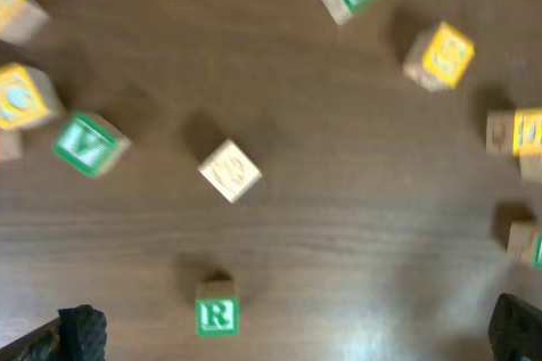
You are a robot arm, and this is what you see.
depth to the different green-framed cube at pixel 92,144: 23.2 cm
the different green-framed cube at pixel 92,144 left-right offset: 12.2 cm to the left
